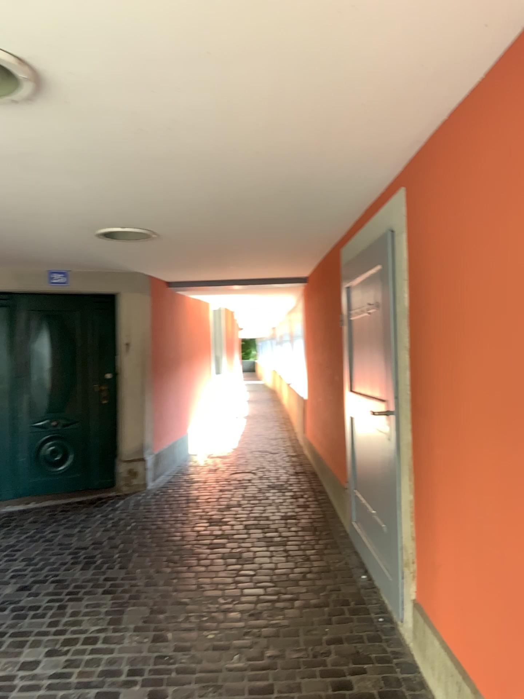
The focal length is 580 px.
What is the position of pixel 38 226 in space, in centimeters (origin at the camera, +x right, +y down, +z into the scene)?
(-135, -72, 350)

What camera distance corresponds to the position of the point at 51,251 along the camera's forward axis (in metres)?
4.32

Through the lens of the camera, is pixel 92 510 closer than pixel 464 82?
No

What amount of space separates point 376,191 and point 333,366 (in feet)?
7.35

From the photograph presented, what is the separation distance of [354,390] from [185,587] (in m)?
1.54

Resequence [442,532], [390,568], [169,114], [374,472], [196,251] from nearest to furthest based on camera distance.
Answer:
[169,114] → [442,532] → [390,568] → [374,472] → [196,251]

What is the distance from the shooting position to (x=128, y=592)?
3.24 meters

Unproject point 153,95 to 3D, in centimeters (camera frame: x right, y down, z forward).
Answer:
(-34, -77, 178)

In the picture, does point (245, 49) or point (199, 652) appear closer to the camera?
point (245, 49)

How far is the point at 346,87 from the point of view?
1766mm

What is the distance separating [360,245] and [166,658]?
7.67 feet

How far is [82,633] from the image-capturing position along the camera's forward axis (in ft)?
9.22

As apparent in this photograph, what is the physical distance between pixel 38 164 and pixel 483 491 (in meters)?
2.06

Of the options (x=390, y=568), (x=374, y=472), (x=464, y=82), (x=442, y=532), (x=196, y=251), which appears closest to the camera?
(x=464, y=82)

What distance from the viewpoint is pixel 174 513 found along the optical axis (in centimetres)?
459

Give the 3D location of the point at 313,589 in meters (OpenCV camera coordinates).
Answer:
(0.28, 1.33, 3.21)

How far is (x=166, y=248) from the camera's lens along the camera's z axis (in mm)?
4387

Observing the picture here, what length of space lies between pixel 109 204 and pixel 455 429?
2070 millimetres

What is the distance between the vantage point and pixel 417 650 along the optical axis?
2445mm

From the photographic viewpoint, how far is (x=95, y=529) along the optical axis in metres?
4.28

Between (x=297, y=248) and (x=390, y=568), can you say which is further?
(x=297, y=248)

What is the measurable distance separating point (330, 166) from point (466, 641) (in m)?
1.89

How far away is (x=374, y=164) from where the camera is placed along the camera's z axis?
250 centimetres
